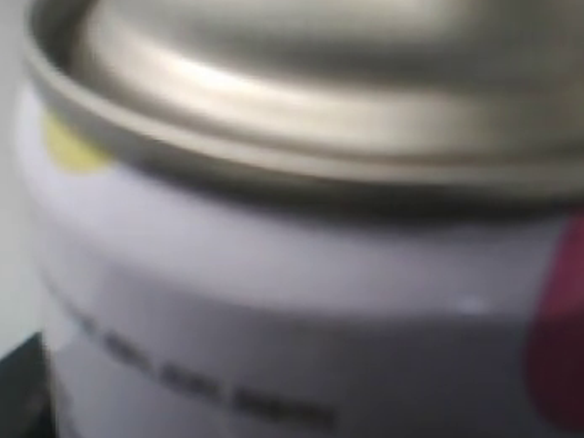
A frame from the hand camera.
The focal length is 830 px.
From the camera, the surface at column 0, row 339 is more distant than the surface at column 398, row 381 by 41 centimetres.
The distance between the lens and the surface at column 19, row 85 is 45 centimetres.
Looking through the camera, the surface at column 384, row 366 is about 6 centimetres away.
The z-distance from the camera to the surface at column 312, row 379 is 6 centimetres.
